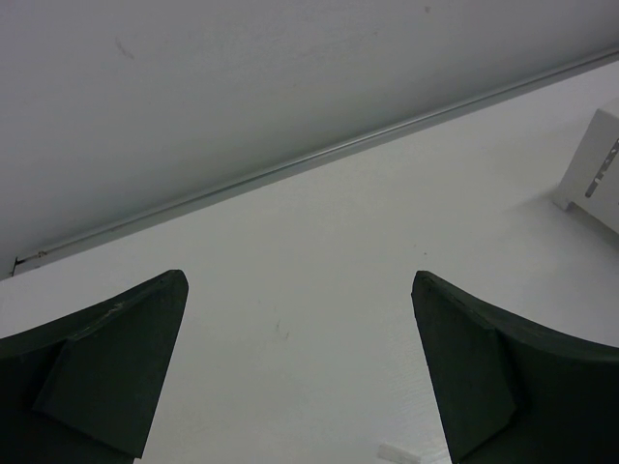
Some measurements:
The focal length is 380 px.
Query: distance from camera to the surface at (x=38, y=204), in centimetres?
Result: about 53.0 centimetres
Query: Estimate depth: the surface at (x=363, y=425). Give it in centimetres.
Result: about 33.1 centimetres
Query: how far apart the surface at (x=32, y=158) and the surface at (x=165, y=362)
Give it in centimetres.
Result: about 49.3 centimetres
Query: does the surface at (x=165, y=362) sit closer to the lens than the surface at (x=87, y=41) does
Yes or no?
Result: yes
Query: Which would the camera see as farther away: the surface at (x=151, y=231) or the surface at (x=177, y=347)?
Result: the surface at (x=151, y=231)
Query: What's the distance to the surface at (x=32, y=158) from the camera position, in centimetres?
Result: about 48.4 centimetres
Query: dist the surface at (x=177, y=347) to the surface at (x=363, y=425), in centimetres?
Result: about 21.2 centimetres
